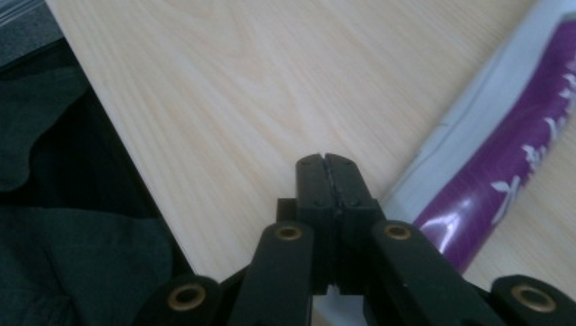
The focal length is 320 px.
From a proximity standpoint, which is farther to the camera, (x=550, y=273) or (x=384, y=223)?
(x=550, y=273)

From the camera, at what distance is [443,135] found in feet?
0.407

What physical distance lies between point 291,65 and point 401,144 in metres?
0.059

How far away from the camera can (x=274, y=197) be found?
12.3 cm

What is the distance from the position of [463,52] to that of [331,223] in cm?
10.9

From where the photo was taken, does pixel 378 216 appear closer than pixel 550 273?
Yes

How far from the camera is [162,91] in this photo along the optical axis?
0.143 meters

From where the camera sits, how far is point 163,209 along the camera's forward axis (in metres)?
0.126

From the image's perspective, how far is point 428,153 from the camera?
122mm

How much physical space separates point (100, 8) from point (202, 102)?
0.082 metres

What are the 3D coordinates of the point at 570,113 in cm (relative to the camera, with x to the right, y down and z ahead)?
(11.0, -1.9, 12.1)

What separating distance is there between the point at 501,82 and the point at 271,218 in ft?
0.357

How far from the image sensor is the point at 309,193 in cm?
8.3

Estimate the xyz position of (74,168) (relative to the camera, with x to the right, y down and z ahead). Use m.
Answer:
(-0.161, 0.004, 0.242)

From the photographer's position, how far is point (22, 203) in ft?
0.756

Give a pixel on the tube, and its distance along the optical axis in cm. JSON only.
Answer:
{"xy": [512, 151], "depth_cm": 11.3}

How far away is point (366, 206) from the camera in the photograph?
78mm

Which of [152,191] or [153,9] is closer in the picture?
[152,191]
